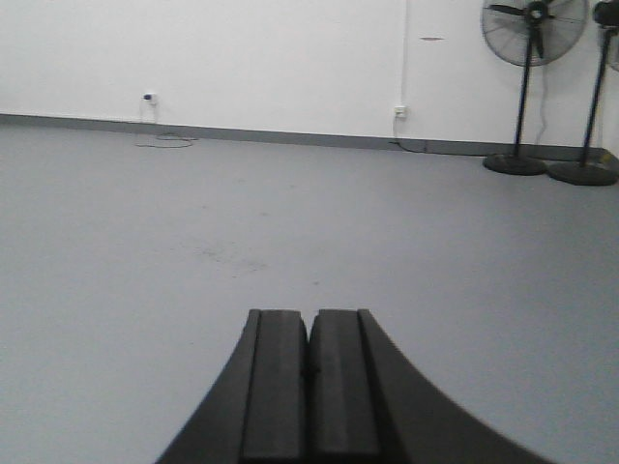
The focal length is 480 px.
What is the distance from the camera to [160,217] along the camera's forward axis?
2.43 metres

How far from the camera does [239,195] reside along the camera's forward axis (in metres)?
2.69

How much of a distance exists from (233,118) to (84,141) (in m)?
1.17

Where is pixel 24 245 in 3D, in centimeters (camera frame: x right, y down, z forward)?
(-127.1, 12.9, 216.0)

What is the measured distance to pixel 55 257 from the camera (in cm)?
205.9

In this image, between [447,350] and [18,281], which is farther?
[18,281]

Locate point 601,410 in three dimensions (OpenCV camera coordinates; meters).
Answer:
(0.779, 0.519, 1.285)

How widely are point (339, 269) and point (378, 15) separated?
6.522 ft

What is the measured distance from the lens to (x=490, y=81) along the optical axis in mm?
3147

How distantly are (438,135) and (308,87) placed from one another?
99.0 cm

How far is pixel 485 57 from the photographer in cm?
310.7

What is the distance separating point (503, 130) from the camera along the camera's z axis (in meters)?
3.23

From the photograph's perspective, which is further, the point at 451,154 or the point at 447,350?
the point at 451,154

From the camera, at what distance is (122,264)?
2007 millimetres

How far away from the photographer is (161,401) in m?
1.32

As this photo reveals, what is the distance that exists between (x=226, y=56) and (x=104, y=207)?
152.6cm

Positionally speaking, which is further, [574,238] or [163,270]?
[574,238]
